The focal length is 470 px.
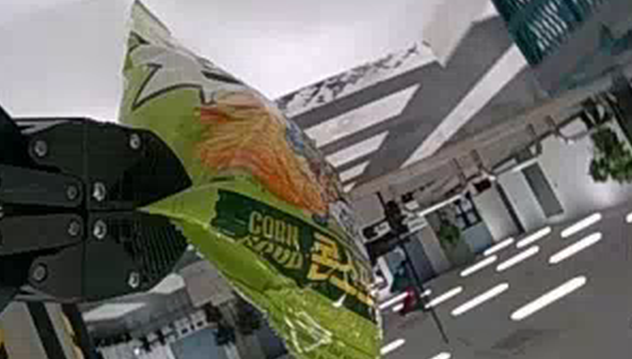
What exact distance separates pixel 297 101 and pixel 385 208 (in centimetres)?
447.7

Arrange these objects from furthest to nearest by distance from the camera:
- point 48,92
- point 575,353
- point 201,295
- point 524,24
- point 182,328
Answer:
1. point 182,328
2. point 201,295
3. point 575,353
4. point 524,24
5. point 48,92

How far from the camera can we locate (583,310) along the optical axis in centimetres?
542.5

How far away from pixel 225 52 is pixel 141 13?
0.11 meters

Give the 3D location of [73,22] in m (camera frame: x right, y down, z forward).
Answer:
(-0.168, -0.108, 0.334)

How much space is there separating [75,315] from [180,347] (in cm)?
1216.1

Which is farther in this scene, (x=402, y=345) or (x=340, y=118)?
(x=402, y=345)

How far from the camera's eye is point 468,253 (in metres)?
13.95

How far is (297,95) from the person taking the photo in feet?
8.54

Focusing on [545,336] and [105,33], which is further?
[545,336]

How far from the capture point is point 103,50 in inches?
14.72

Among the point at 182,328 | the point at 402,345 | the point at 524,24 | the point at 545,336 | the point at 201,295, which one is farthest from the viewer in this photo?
the point at 182,328

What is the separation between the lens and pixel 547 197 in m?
12.48

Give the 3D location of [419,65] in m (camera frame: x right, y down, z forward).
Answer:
(0.676, -0.741, 3.038)

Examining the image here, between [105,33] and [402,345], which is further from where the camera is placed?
[402,345]

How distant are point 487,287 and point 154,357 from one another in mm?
9539

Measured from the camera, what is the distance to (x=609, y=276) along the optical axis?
6330 mm

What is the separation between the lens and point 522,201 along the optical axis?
13125mm

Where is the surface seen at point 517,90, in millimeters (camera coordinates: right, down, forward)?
(2287, -1001, 5211)

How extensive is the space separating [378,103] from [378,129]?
68.2 cm

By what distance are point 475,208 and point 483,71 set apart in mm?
10764

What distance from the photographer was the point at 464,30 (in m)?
0.56

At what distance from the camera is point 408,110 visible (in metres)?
3.95
